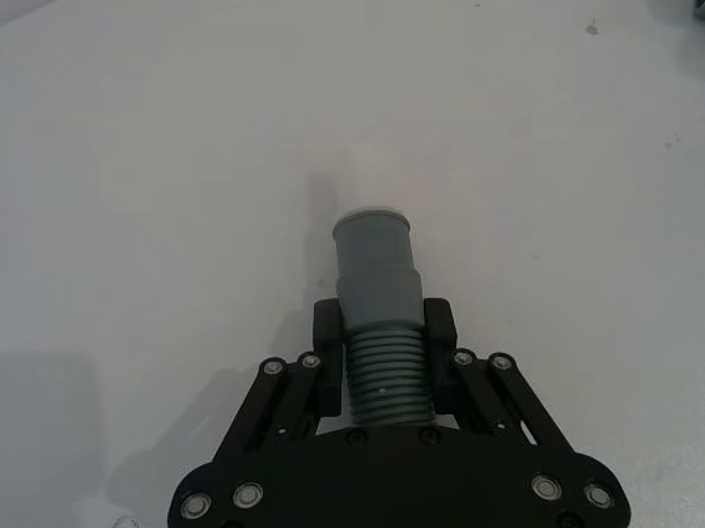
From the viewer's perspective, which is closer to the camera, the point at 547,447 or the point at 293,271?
the point at 547,447

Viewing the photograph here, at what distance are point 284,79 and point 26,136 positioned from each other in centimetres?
12.0

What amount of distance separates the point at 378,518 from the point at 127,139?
20.0 cm

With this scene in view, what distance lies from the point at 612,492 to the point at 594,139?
0.502 ft

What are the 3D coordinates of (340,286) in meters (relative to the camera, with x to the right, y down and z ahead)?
(-0.004, 0.007, 0.164)

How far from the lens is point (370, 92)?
0.229 metres

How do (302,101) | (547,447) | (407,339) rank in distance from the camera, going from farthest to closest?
1. (302,101)
2. (407,339)
3. (547,447)

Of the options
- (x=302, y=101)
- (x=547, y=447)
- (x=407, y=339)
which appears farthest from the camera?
(x=302, y=101)

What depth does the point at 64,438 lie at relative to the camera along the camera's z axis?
17.0cm

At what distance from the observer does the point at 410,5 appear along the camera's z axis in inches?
9.94

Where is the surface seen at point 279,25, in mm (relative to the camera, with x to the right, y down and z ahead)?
(-36, -119, 254)

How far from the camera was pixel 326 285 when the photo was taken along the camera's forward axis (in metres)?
0.191

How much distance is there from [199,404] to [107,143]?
129mm

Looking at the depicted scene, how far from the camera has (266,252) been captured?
198 mm

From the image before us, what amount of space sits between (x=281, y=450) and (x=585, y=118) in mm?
183

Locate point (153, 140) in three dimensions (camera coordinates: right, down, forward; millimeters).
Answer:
(-88, -55, 227)

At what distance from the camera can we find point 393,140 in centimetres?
21.5

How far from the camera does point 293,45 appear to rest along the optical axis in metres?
0.247

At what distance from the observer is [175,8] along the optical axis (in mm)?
269

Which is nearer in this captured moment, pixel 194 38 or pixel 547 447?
pixel 547 447

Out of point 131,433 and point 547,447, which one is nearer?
point 547,447

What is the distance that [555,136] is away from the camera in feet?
0.683

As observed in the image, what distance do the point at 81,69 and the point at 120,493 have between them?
7.88 inches
